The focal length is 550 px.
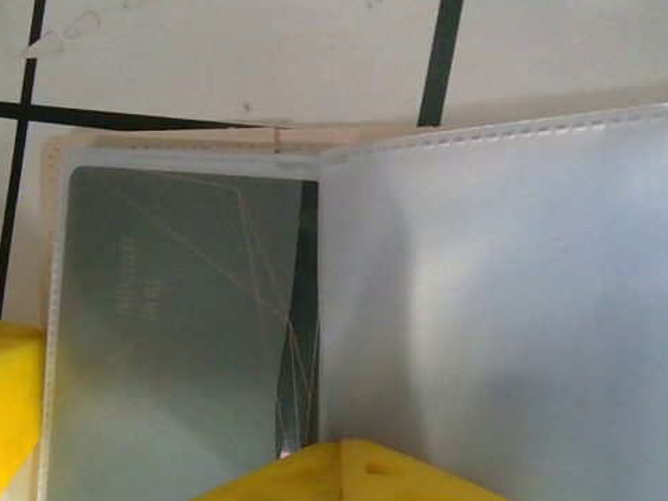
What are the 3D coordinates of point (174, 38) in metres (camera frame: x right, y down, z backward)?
(-0.033, -0.044, -0.116)

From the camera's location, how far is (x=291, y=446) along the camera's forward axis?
94 millimetres

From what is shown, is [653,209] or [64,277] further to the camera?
[64,277]

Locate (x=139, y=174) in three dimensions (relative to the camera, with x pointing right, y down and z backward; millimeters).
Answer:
(-37, -14, -105)

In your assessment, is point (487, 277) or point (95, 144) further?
point (95, 144)

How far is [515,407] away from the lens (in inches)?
3.12

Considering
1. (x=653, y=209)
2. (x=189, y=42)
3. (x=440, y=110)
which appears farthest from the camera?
(x=189, y=42)

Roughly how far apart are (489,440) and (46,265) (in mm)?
105

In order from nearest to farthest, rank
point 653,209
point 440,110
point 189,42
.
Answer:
point 653,209, point 440,110, point 189,42

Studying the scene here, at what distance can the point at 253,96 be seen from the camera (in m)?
0.11

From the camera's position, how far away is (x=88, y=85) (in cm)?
12.5

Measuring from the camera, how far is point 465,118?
92 millimetres

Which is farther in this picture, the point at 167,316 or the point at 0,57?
the point at 0,57

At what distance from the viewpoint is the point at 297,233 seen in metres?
0.09

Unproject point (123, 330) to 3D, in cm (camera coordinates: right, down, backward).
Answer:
(-4.1, 1.6, -10.6)

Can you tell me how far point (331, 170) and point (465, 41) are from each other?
0.03 m

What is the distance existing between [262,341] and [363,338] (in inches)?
0.73

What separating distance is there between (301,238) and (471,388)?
36 mm

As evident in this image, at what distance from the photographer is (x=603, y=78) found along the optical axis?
0.08 m

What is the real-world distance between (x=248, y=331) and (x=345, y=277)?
21 millimetres

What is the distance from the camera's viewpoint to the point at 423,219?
85mm

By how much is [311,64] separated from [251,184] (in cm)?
2.6

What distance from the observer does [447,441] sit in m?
0.08
